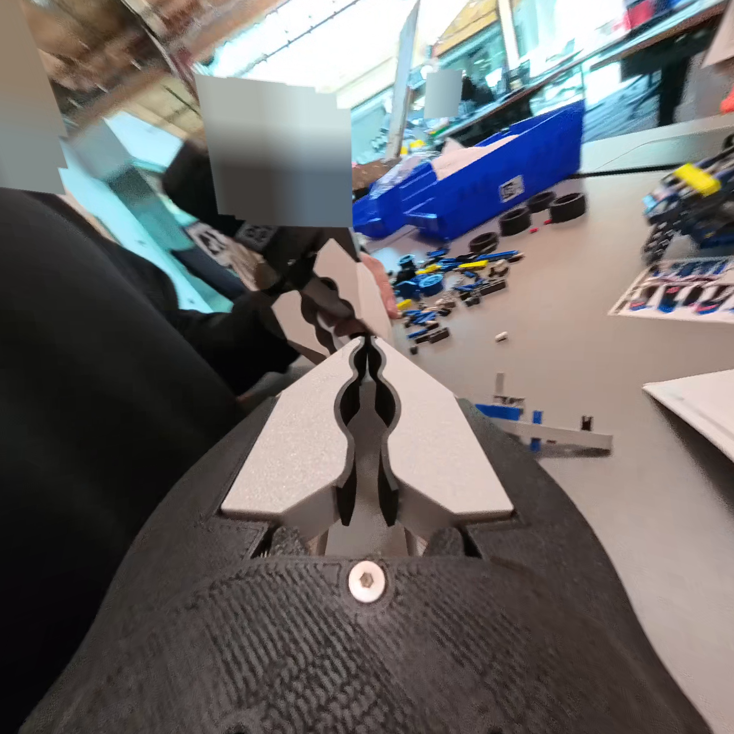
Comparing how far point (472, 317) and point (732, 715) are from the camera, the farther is point (472, 317).
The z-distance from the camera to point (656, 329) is 0.214 m.
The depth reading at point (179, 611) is 0.046 m.
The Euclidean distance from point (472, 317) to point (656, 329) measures 0.152 m.
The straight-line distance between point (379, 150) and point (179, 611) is 5.740 m.
